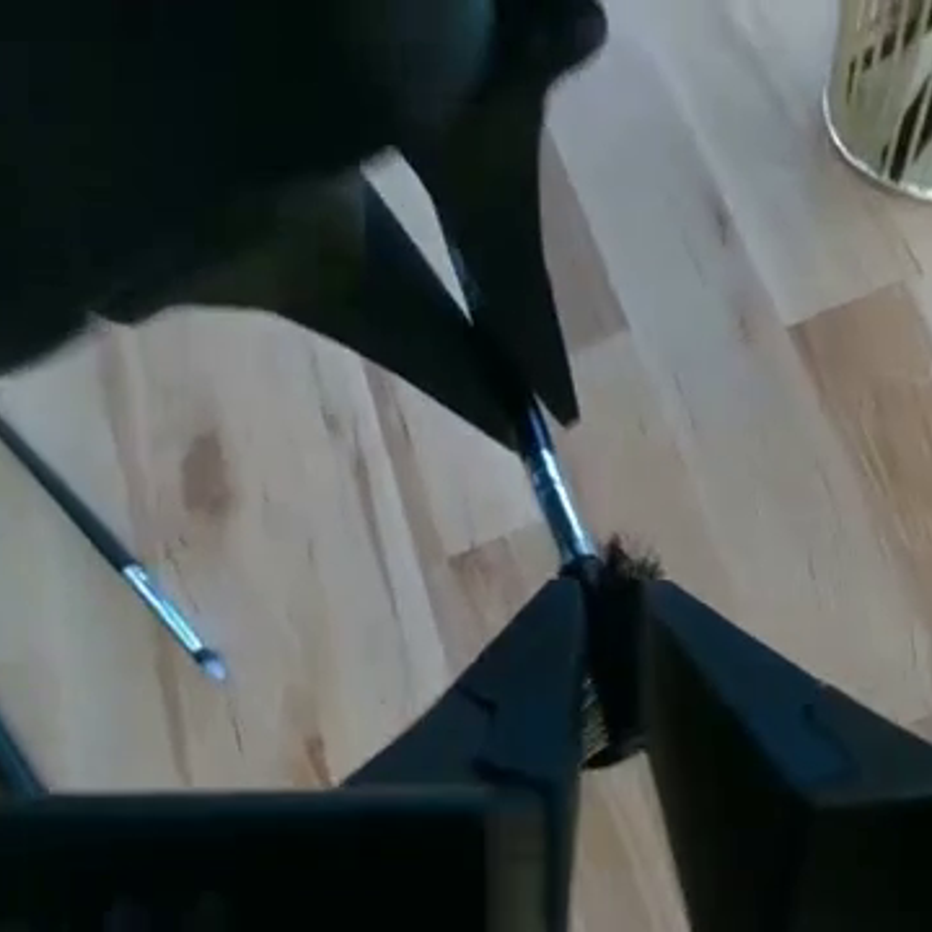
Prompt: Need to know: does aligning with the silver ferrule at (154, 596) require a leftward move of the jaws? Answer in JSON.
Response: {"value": true}

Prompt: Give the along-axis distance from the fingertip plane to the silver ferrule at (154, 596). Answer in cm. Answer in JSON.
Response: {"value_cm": 14.9}

